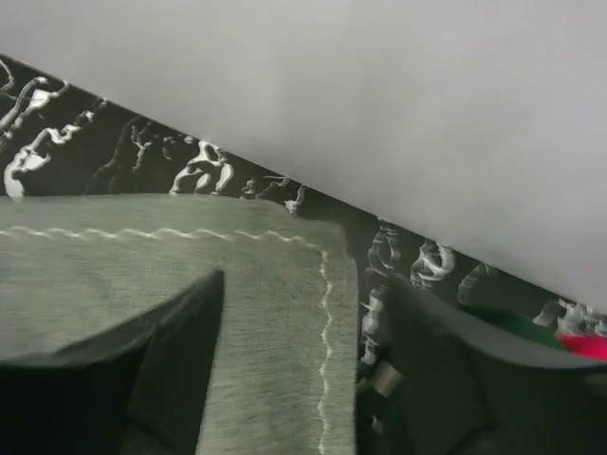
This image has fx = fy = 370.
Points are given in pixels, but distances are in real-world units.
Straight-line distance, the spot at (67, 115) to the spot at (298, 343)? Around 28.2 cm, point to point.
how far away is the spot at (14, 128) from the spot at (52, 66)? Roughly 6.3 cm in a straight line.
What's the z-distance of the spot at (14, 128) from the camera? I'd say 31.6 cm.
